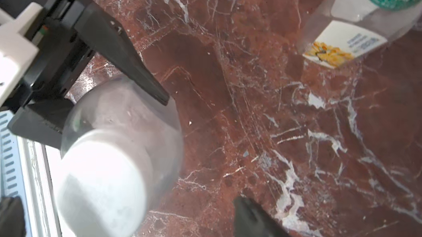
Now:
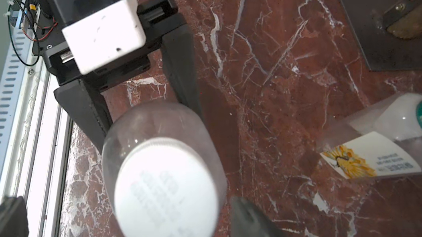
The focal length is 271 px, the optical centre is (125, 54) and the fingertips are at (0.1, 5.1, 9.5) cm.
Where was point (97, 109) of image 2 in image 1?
[53, 120]
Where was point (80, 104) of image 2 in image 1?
[34, 125]
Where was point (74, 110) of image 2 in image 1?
[32, 132]
